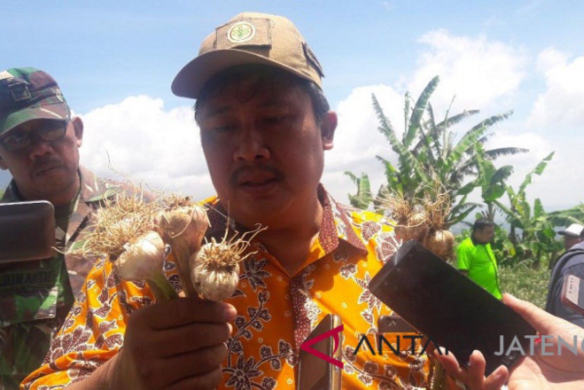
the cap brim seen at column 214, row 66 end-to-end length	16 centimeters
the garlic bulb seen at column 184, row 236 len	9 centimeters
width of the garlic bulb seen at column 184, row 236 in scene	4 centimeters
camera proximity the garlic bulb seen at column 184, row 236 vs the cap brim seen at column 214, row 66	The garlic bulb
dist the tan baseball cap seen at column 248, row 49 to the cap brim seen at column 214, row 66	5 centimeters
